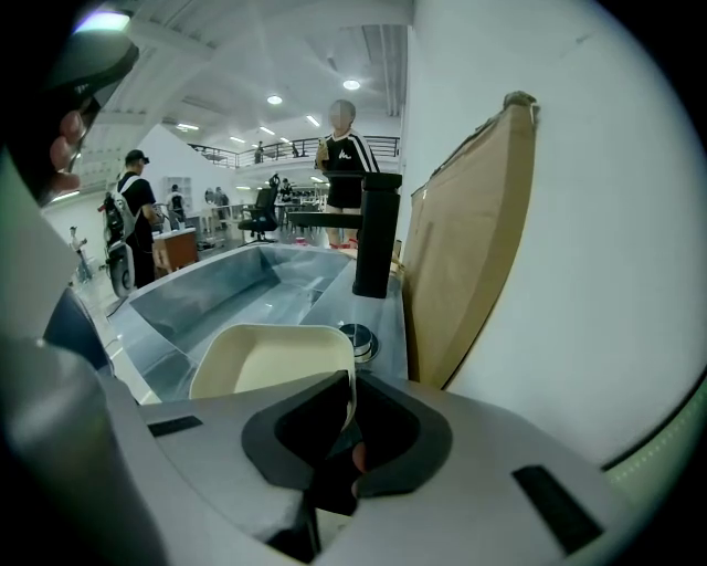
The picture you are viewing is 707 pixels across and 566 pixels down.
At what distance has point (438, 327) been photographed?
14.5cm

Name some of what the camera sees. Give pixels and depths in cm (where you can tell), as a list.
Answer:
- small round metal cap (356,337): 17.2 cm
- dish (271,359)

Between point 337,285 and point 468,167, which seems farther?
point 337,285

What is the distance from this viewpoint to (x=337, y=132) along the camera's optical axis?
975mm

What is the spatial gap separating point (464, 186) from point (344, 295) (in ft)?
0.66

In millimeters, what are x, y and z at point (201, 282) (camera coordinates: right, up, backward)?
(-381, 4, -331)

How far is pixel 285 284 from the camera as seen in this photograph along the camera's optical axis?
0.54 m

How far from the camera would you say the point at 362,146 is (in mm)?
984

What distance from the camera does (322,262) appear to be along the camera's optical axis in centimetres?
48.1

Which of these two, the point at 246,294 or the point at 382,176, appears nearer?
the point at 382,176

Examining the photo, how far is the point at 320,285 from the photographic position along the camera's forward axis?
1.667 feet

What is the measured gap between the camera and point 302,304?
0.45 metres

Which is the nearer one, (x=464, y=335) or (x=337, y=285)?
(x=464, y=335)

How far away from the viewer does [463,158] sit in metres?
0.12

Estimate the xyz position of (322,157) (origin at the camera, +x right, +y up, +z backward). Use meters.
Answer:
(-0.239, 0.959, -1.067)

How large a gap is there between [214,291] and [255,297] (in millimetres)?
117

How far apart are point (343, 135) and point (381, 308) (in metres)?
1.36
